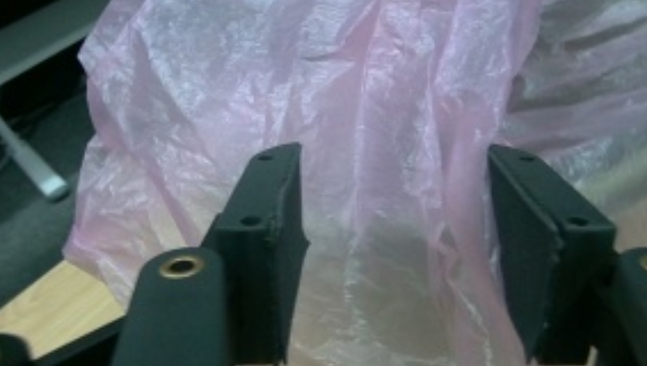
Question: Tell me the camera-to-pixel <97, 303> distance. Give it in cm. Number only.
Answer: 40

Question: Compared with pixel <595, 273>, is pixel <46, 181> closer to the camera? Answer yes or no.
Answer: No

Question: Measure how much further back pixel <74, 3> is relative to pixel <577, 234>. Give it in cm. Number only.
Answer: 174

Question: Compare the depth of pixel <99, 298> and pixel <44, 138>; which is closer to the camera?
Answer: pixel <99, 298>

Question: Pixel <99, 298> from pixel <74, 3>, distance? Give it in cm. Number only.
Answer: 174

